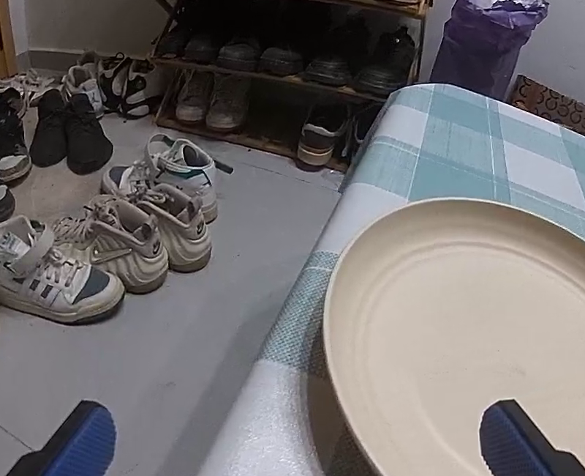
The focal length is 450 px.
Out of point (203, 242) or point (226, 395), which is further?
point (203, 242)

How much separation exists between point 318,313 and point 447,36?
0.791 metres

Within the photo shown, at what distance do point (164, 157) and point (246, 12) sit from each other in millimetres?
487

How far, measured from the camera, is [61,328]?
0.683m

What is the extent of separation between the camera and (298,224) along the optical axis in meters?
0.953

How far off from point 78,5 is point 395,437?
1.740m

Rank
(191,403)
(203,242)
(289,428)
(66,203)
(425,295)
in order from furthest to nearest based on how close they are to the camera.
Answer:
(66,203), (203,242), (191,403), (425,295), (289,428)

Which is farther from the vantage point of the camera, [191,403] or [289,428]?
[191,403]

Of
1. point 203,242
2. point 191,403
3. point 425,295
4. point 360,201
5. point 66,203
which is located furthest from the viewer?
point 66,203

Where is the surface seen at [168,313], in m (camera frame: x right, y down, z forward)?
(-0.212, 0.127, 0.738)

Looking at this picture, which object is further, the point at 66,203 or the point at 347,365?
the point at 66,203

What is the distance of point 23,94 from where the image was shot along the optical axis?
1.189 meters

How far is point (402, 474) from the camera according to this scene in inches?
5.24

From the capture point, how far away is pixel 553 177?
33.9 cm

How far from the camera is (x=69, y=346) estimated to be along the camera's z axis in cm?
65.9

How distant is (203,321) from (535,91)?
0.962m

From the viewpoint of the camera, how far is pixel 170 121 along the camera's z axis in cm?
120.5

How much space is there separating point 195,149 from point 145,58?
541 mm

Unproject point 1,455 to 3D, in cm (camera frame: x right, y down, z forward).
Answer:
(-43.3, 30.9, 50.0)

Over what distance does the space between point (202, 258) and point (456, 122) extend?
53.6 centimetres

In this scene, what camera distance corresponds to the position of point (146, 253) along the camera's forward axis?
2.370ft

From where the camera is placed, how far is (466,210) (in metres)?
0.235

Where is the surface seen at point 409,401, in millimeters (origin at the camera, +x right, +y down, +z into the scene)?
(45, 63, 161)
